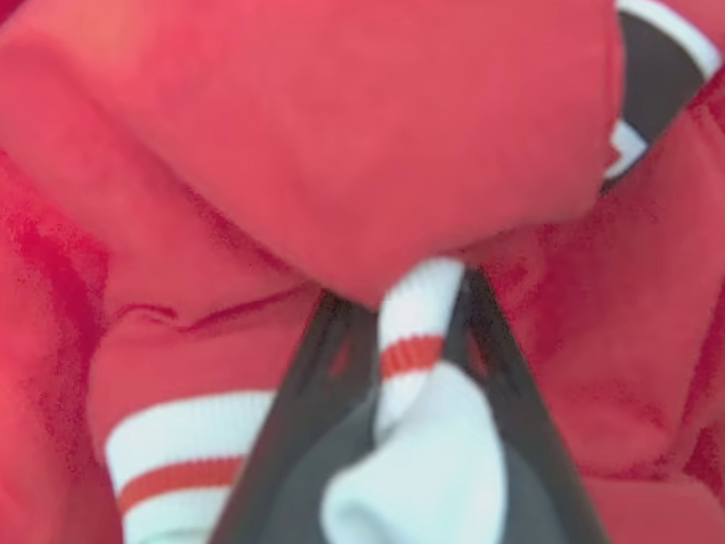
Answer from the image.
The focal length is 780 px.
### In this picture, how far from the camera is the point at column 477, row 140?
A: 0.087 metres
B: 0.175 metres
A

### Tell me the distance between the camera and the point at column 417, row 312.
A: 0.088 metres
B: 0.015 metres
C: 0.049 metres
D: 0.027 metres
A

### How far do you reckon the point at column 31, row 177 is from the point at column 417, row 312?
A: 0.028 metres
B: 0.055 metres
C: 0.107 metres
B

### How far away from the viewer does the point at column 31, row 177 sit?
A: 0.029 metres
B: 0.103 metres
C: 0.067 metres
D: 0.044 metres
B

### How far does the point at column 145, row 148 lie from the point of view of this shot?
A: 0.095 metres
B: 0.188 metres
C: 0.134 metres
A

